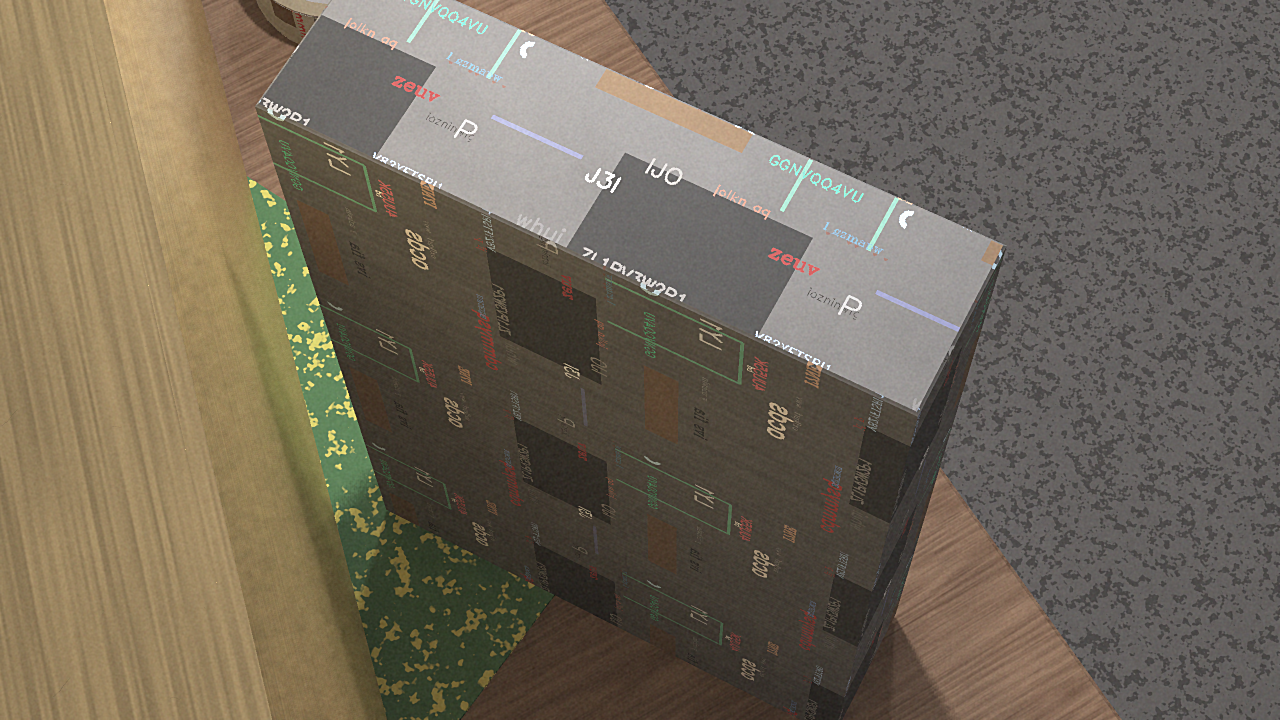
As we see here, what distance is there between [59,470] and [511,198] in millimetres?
189

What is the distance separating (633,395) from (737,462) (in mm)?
35

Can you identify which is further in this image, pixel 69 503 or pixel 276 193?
pixel 276 193

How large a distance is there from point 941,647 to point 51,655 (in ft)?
1.599

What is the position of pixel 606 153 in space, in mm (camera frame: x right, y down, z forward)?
(-9, -54, 556)

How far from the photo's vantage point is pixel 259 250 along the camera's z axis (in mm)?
819

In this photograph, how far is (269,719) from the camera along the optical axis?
1.202 feet

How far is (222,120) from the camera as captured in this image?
81.3 centimetres

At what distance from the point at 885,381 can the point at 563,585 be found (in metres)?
0.294

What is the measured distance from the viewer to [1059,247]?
1.578 meters

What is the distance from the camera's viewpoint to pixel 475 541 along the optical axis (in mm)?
805

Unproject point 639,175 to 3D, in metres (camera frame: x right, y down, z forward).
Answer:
(0.000, -0.048, 0.553)

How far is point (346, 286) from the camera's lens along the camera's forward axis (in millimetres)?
644

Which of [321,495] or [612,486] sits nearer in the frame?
[612,486]

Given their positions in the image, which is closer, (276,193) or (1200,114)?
(276,193)

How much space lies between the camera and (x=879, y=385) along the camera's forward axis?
1.728ft

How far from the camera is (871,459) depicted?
1.835ft
